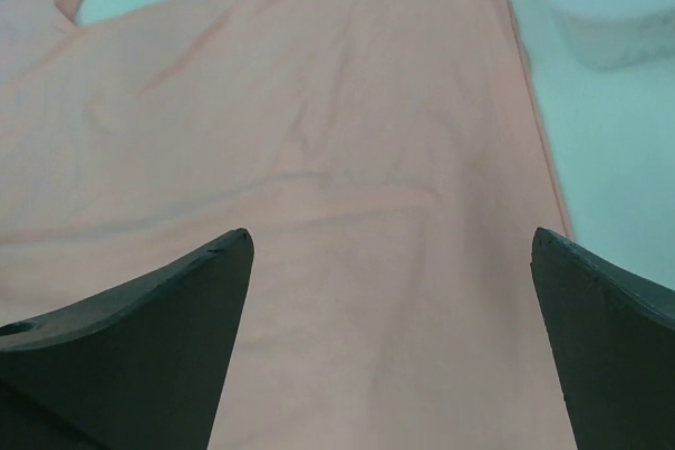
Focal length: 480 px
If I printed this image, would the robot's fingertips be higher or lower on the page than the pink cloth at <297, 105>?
In the image, the robot's fingertips appear lower than the pink cloth at <297, 105>.
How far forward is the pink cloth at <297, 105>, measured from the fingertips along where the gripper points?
The axial distance from the jaws to the pink cloth at <297, 105> is 0.194 metres.
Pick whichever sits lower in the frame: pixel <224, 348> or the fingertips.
In the frame, pixel <224, 348> appears lower than the fingertips.
